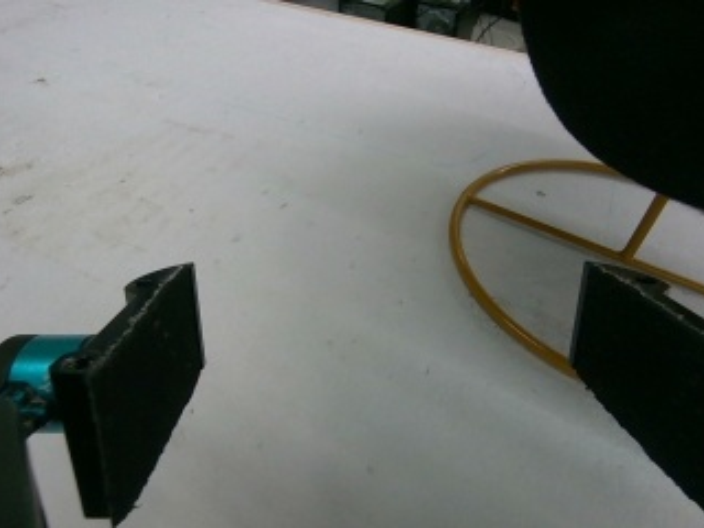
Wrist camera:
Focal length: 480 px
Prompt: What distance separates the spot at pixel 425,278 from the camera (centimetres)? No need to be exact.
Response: About 21 centimetres

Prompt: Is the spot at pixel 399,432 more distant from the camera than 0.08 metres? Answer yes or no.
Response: Yes

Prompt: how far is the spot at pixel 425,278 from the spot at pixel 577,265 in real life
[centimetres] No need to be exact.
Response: About 7 centimetres

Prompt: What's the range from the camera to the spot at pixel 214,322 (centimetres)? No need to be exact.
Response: About 18 centimetres

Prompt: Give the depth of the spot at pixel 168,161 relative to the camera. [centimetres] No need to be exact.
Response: About 26 centimetres

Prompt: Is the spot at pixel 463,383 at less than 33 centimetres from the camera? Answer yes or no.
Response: Yes

